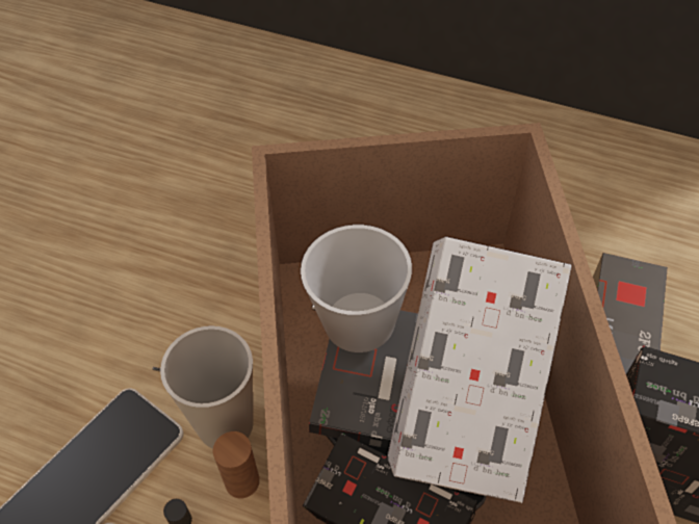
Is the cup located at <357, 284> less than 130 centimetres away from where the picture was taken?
Yes

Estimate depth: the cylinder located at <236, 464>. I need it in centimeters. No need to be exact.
65

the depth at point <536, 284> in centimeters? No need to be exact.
58

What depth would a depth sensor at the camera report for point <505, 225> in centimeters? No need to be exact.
83

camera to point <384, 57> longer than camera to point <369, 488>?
Yes

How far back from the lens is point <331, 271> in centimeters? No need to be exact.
68

